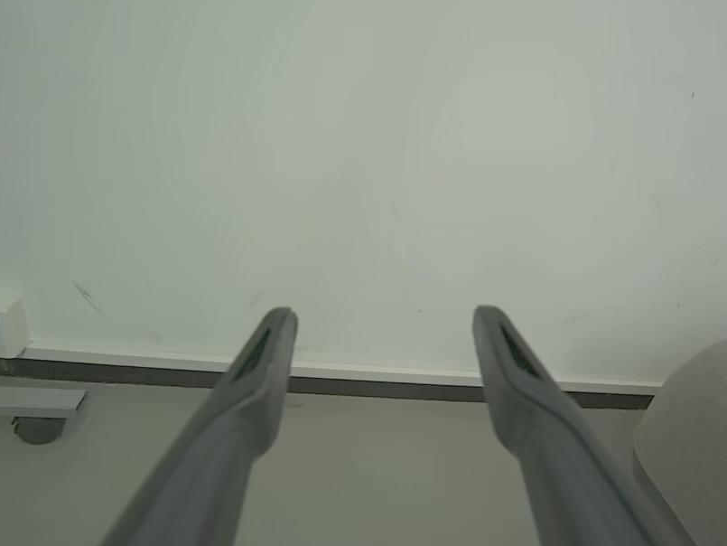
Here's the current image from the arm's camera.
<question>Which one is less deep in the scene, the spot at pixel (x=650, y=49) or the spot at pixel (x=599, y=209)?
[A] the spot at pixel (x=599, y=209)
[B] the spot at pixel (x=650, y=49)</question>
<answer>B</answer>
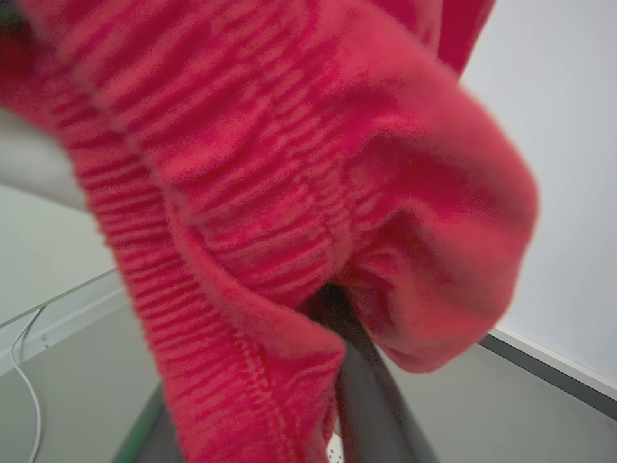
<question>Which one is less deep in the scene, the spot at pixel (x=508, y=87) or the spot at pixel (x=65, y=341)?
[A] the spot at pixel (x=65, y=341)
[B] the spot at pixel (x=508, y=87)</question>
<answer>B</answer>
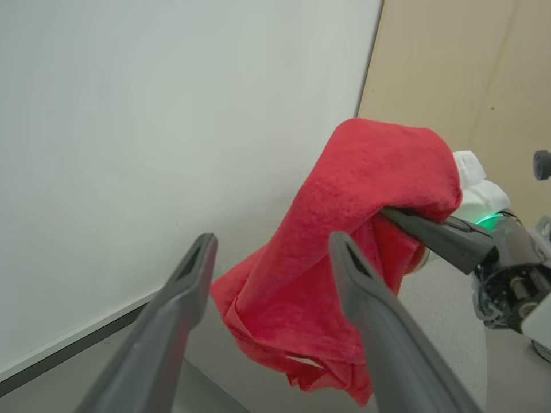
<question>Which one is less deep in the scene, the spot at pixel (x=293, y=105) or the spot at pixel (x=367, y=288)?
[A] the spot at pixel (x=293, y=105)
[B] the spot at pixel (x=367, y=288)</question>
<answer>B</answer>
